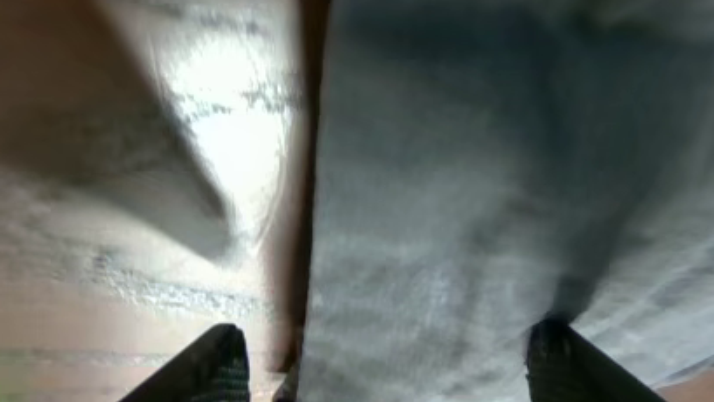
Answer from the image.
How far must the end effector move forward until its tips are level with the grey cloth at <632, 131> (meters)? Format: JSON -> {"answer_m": 0.017}
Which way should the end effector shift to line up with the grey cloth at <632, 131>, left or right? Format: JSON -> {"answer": "right"}
